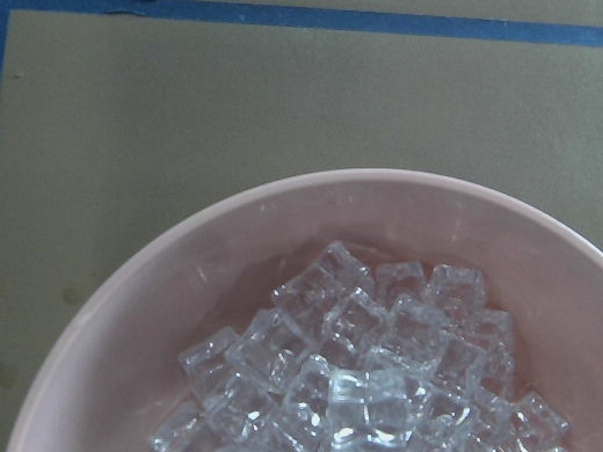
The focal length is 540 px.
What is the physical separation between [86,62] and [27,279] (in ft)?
0.344

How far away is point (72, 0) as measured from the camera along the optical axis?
261mm

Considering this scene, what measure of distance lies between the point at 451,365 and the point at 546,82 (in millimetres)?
150

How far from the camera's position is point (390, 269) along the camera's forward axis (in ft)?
0.676

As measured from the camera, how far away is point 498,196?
152 millimetres

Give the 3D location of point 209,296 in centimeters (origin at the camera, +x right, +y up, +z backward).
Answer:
(-3.3, -2.5, -19.4)

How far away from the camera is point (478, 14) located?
0.260 meters

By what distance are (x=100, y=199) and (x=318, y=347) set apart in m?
0.125

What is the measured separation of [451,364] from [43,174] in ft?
0.651

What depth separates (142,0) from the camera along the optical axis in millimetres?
261

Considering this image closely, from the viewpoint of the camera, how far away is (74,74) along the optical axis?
25.7cm

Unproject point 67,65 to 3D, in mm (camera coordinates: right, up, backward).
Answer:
(-110, 76, -258)

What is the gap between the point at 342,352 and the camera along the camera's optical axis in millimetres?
201

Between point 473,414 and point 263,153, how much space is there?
144 millimetres

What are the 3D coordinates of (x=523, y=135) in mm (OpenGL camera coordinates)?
(107, 44, -255)

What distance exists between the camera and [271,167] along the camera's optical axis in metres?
0.253

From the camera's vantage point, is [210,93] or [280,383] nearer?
[280,383]

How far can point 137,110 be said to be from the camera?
25.6cm

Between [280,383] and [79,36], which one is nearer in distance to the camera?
[280,383]

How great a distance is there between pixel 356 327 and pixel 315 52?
0.135 metres

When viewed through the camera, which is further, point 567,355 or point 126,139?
point 126,139
